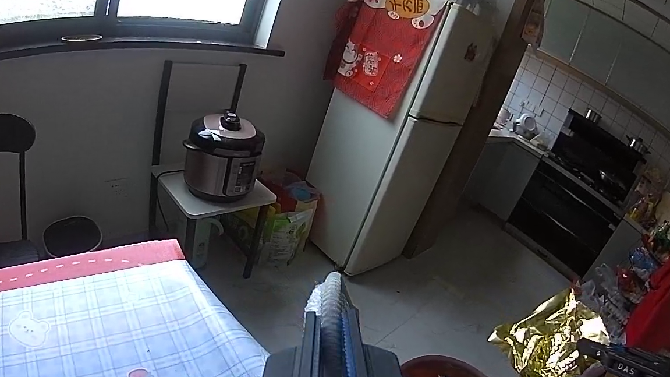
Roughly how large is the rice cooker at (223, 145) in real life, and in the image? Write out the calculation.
Actual size ≈ 32.6 cm
Edges: (211, 201), (231, 109)
Size in the image = sqrt((231 - 211)^2 + (201 - 109)^2) = 94 px
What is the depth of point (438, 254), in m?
2.304
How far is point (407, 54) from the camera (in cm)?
128.6
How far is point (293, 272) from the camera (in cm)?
171.6
